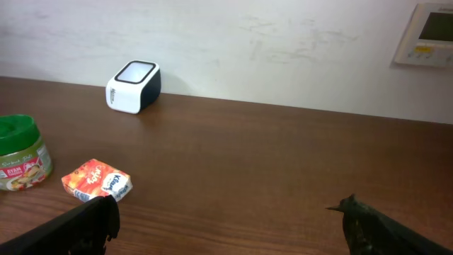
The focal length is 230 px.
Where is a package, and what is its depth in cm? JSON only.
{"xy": [96, 180], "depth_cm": 29.8}
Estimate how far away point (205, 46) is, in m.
0.57
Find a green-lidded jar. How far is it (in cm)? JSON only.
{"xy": [25, 161], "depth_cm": 29.5}
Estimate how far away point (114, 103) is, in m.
0.52
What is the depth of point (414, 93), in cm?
56.4
